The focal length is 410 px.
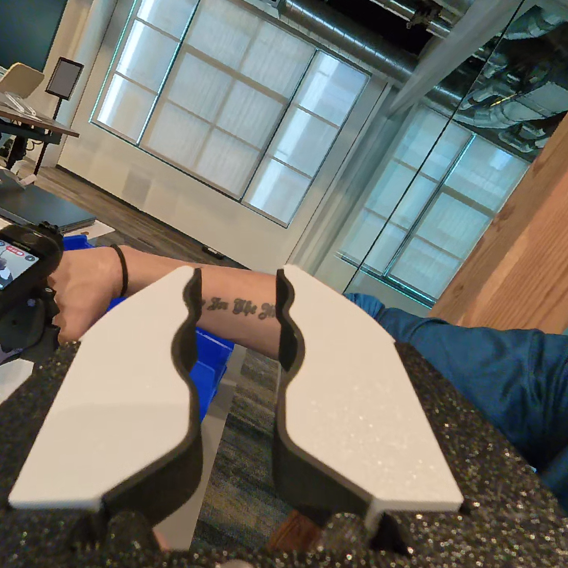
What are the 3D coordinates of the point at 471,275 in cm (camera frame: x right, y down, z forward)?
(39.2, -1.4, 92.7)

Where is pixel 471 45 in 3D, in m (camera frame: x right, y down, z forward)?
(1.135, -1.462, 2.756)

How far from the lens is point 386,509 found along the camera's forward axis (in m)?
0.062

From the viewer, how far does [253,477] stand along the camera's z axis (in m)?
1.721

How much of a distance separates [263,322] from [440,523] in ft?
1.288

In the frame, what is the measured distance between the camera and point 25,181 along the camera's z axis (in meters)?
0.710

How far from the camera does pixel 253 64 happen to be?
510.3cm

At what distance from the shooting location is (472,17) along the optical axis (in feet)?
9.243

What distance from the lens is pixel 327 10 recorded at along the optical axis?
429.7cm

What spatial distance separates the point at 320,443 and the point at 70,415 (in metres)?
0.045

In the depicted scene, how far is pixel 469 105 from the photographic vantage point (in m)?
4.272

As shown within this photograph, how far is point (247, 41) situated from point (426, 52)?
7.061 feet

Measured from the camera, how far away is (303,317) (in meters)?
0.102

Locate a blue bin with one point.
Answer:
[211, 368]
